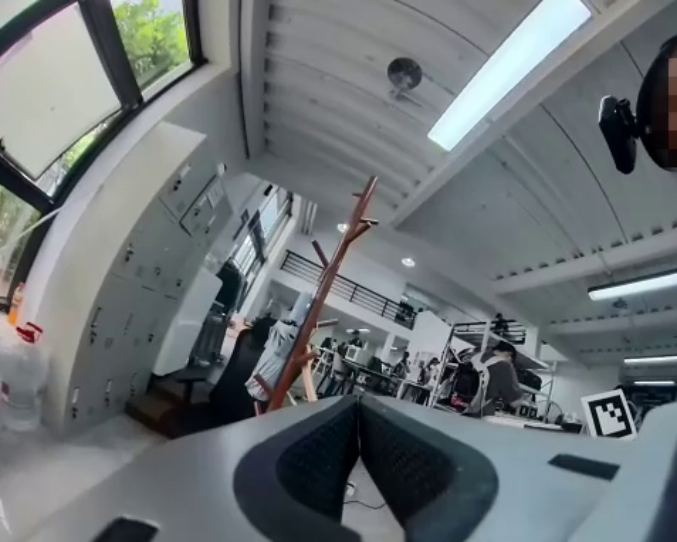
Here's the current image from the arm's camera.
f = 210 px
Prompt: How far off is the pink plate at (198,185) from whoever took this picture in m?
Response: This image doesn't seem to have a pink plate in it.

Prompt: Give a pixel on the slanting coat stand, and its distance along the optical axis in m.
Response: (328,280), 0.63 m

